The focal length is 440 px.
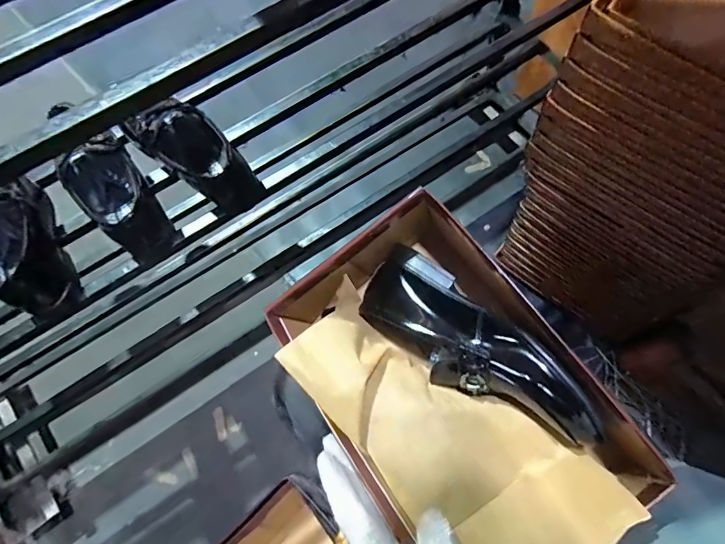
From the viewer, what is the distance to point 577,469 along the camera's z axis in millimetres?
366

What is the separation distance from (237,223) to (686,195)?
0.767 m

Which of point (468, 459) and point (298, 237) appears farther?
point (298, 237)

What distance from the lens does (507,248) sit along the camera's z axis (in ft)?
3.507

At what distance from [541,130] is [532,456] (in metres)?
0.481

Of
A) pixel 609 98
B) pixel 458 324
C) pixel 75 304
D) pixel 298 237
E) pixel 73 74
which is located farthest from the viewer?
pixel 73 74

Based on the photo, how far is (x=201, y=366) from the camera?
1255mm

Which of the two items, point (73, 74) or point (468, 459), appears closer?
point (468, 459)

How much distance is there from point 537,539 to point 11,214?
70.8cm

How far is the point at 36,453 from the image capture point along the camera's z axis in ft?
3.590

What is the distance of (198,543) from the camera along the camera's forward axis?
3.484 ft

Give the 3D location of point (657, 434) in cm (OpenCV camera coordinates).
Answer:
(73.0, 40.1, 102.3)

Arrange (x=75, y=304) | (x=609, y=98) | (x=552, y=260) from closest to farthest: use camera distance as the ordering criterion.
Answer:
(x=609, y=98), (x=75, y=304), (x=552, y=260)

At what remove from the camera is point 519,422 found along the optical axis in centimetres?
40.6

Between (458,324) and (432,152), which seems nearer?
(458,324)

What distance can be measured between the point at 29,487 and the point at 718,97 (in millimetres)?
1391

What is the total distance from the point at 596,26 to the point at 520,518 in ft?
1.612

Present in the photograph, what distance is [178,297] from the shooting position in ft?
4.312

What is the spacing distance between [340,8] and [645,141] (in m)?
0.536

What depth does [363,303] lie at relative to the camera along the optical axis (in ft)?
1.581

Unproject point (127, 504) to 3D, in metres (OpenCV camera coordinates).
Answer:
(-0.550, 0.548, 1.097)

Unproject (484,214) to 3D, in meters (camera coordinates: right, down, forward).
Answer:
(0.352, -0.163, 1.229)

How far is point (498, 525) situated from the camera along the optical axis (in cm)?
35.2
